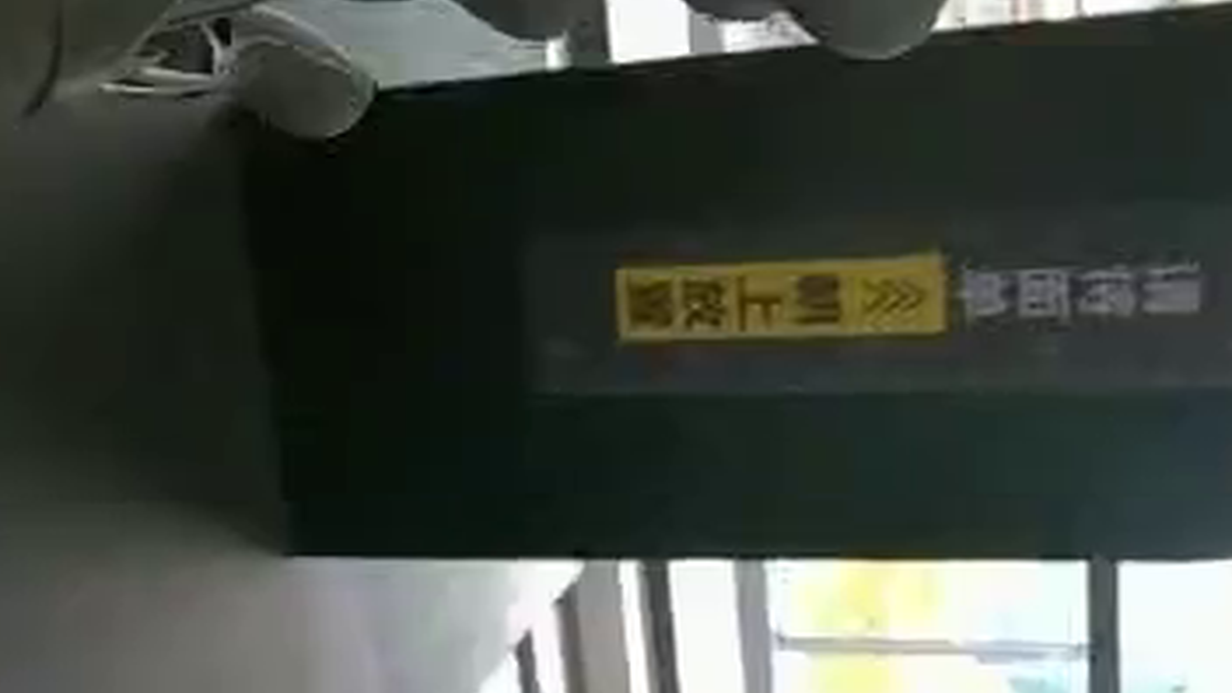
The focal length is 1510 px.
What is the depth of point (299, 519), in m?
0.442
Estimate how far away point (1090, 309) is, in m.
0.358
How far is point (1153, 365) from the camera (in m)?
0.356
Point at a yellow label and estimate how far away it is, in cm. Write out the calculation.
Location: (778, 295)
Endpoints: (616, 308), (945, 294)
Apparent size = √((945 − 616)² + (308 − 294)²) = 329 px
True size ≈ 8.4 cm
Depth = focal length × true size ÷ apparent size = 1510 × 8.4 ÷ 329 = 38.6 cm
